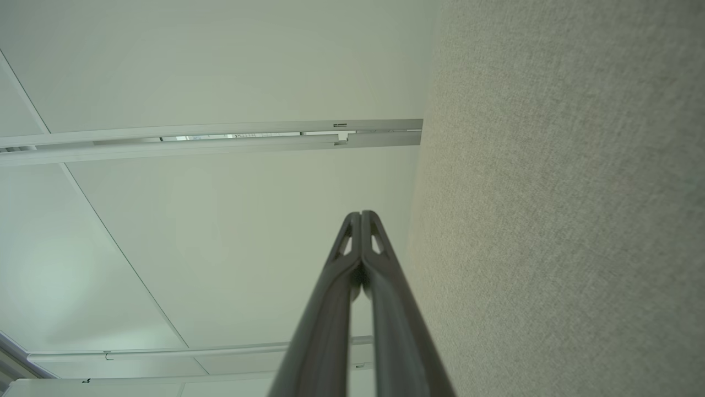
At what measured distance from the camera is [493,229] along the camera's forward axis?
0.21 m

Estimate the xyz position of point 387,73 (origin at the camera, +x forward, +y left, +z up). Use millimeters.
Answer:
(655, -85, 300)

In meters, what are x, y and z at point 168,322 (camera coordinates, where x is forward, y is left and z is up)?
(1.125, 0.777, -0.524)

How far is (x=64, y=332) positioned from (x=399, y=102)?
1706 millimetres

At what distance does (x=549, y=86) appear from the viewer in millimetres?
153

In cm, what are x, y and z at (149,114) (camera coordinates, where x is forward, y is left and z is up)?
(67.5, 51.5, 21.2)

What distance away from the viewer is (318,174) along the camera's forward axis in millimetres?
787

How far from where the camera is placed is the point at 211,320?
1.13 meters

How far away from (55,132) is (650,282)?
110.4cm

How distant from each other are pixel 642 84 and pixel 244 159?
77.2 centimetres

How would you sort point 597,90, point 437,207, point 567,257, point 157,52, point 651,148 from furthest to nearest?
point 157,52
point 437,207
point 567,257
point 597,90
point 651,148

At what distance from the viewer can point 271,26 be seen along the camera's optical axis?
587 mm

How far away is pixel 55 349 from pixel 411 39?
2005 mm

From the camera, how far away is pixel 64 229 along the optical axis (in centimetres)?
84.7

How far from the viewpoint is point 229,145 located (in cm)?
72.4

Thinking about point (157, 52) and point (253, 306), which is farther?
point (253, 306)

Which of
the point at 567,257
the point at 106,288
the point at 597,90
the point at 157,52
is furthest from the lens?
the point at 106,288

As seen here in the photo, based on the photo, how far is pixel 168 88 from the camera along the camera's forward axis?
64.4cm

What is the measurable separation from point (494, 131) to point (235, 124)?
0.66 metres

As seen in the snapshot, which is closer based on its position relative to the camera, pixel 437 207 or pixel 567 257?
pixel 567 257

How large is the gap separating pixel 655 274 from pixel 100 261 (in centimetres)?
131.7

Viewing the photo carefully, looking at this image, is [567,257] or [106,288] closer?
[567,257]

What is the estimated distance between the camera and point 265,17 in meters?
0.58
